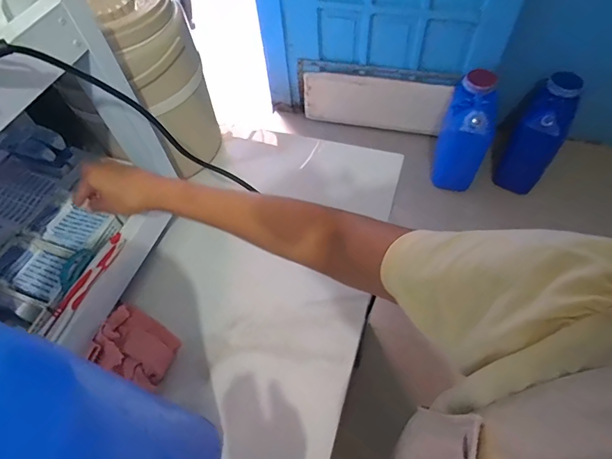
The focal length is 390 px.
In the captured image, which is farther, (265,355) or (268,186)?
(268,186)

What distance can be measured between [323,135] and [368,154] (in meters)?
1.439

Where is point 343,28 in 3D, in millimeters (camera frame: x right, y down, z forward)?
(159, -840, 1632)

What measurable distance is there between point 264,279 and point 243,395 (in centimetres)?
17.0

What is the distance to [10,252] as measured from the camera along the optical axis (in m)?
0.548

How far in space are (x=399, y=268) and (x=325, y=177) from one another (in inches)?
17.59

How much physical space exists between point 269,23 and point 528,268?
1.768 m

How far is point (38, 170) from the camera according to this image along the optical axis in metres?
0.625

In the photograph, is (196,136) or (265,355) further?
(196,136)

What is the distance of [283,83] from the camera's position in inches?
75.75

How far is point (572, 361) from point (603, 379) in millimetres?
14

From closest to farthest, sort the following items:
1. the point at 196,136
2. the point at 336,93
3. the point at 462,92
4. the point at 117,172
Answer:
1. the point at 117,172
2. the point at 196,136
3. the point at 462,92
4. the point at 336,93

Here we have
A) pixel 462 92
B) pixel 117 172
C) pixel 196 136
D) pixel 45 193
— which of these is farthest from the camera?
pixel 462 92

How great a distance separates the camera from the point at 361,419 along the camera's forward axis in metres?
1.304

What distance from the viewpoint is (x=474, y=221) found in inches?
76.78

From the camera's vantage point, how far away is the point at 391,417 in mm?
1305

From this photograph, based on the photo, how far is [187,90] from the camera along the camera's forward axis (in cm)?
63.5

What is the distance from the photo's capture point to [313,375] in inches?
20.90

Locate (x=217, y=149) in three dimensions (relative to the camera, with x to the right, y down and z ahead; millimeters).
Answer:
(-173, -157, 762)

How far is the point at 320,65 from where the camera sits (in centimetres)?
178.7

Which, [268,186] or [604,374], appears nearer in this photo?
[604,374]

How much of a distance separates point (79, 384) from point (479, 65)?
6.438 feet

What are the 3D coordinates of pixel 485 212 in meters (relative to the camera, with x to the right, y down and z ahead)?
(0.904, -0.086, 1.959)
